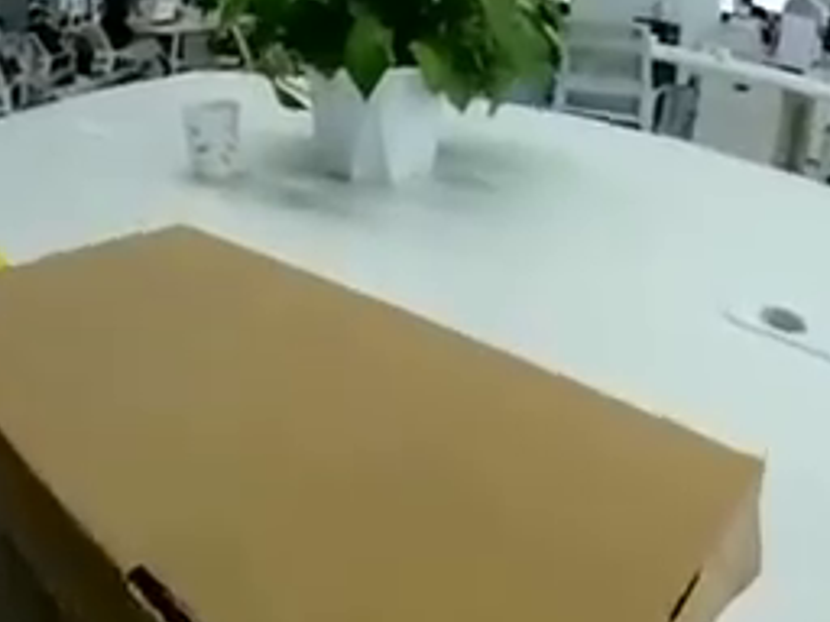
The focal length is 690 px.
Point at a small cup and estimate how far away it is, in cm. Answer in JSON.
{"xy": [209, 121], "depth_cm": 73.4}
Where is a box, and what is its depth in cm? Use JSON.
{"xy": [397, 552], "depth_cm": 12.4}
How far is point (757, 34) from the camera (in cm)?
431.3
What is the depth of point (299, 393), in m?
0.165
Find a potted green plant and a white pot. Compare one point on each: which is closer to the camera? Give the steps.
Potted green plant: at (403, 17), depth ≈ 59.0 cm
White pot: at (374, 137), depth ≈ 69.6 cm
Comparison: 59.0 < 69.6
Closer: potted green plant
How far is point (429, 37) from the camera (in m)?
0.597
